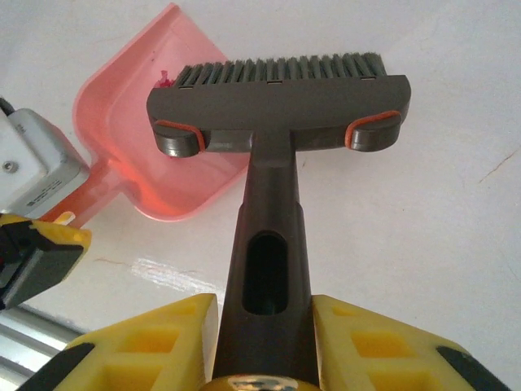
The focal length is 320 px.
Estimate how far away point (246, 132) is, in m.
0.158
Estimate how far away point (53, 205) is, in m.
0.168
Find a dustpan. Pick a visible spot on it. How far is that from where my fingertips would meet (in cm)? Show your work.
Where the fingertips would meet: at (263, 310), depth ≈ 9.4 cm
Dustpan: at (167, 187), depth ≈ 26.6 cm
Forward = object depth - fingertip depth = 26.6 - 9.4 = 17.2 cm
Right of the fingertips ≈ -7.7 cm
Down from the fingertips ≈ -4.0 cm
Total distance = √(forward² + right² + down²) = √(17.2² + (-7.7)² + (-4.0)²) = 19.3 cm
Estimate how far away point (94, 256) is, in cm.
28.0
